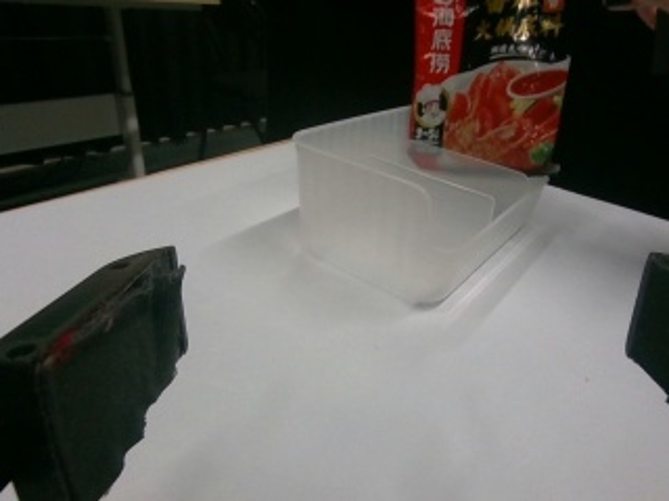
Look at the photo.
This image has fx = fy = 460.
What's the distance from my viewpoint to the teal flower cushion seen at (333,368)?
No teal flower cushion in view.
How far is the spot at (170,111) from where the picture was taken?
Approximately 2.40 metres.
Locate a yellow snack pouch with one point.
No yellow snack pouch visible.
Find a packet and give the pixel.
(490,88)
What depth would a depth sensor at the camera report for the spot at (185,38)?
Approximately 2.28 metres.
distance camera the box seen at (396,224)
Approximately 0.29 metres.
